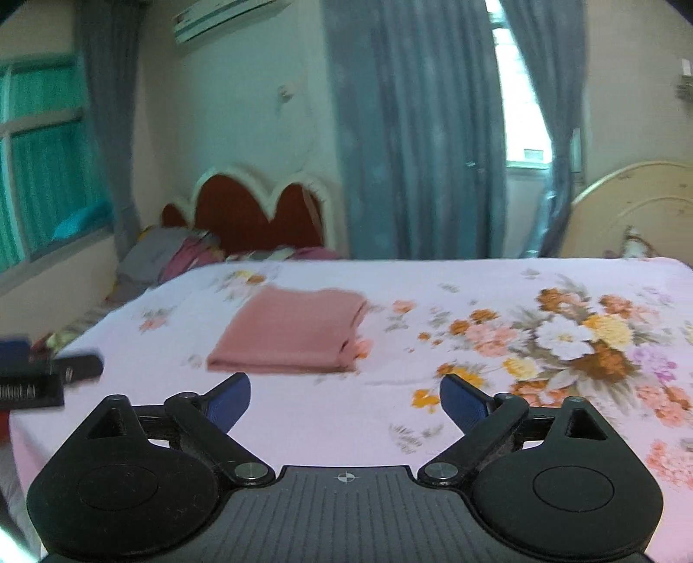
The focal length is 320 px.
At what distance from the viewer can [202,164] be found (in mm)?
1962

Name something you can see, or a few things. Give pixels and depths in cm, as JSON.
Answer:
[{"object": "sheet", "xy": [433, 433], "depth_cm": 34.1}]

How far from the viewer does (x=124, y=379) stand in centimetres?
47.1

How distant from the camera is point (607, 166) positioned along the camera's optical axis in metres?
1.24

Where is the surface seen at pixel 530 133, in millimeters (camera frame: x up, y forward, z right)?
(886, 1345, 995)

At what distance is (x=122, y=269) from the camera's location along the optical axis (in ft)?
5.58

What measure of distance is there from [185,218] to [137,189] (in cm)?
47.7

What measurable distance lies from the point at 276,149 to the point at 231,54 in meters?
0.81

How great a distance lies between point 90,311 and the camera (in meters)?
1.57

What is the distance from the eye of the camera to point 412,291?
0.72 m

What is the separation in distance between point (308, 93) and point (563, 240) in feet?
5.44

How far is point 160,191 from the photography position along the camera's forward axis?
214.7cm

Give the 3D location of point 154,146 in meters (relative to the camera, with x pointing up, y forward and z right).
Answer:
(1.209, 2.018, -1.503)

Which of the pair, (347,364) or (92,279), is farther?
(92,279)

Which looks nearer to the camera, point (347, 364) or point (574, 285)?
point (347, 364)

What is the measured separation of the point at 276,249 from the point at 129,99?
5.611 feet

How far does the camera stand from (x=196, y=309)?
0.73 metres

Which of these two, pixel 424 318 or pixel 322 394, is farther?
pixel 424 318
